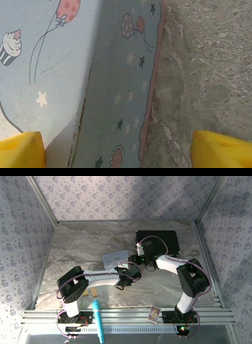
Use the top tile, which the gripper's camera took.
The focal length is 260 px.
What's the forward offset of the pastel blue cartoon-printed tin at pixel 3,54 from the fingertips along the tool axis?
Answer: 1.3 in
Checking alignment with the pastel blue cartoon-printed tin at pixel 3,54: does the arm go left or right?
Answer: Left
